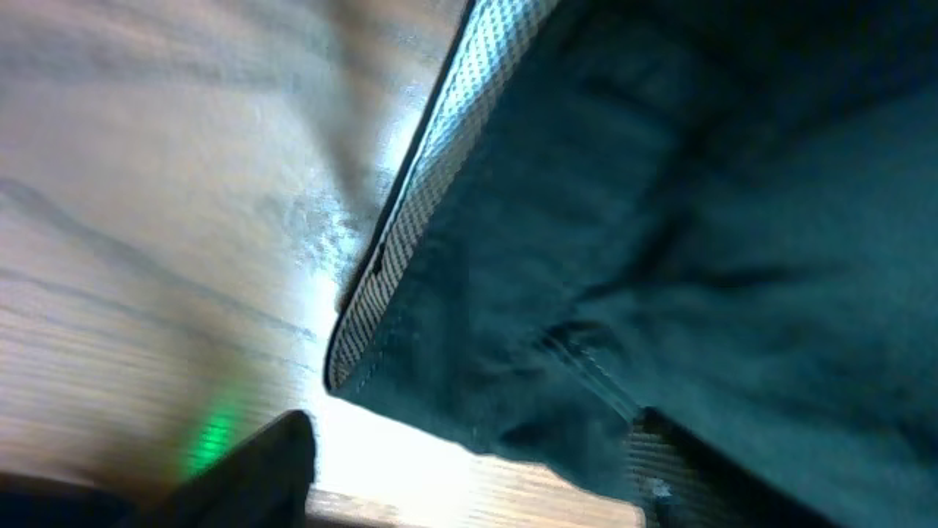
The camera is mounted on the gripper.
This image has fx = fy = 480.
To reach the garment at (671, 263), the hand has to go right.
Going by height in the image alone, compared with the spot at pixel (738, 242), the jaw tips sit lower.
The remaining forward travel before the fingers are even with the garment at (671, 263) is 3.6 cm.
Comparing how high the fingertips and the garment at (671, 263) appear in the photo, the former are lower.
